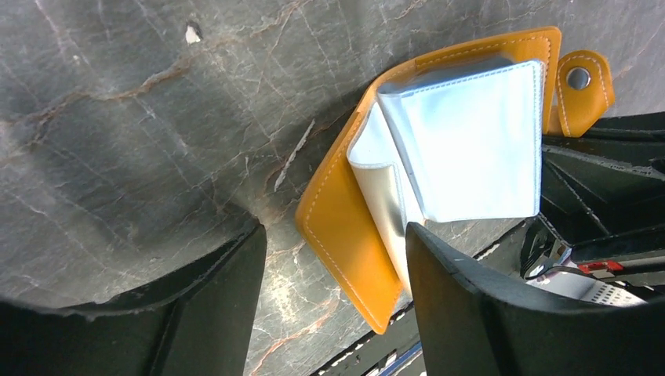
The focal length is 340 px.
- pixel x=151, y=182 z-depth (mm): 116
- d(pixel x=441, y=334, pixel x=25, y=270) (mm): 129
- measured depth of pixel x=31, y=289 (mm): 108
- camera depth of pixel x=540, y=48 (mm): 138
- measured depth of pixel x=525, y=50 (mm): 140
- camera depth of pixel x=260, y=178 (mm): 141
- pixel x=25, y=270 depth value (mm): 105
- real distance pixel x=525, y=50 to pixel x=31, y=289 (mm): 201
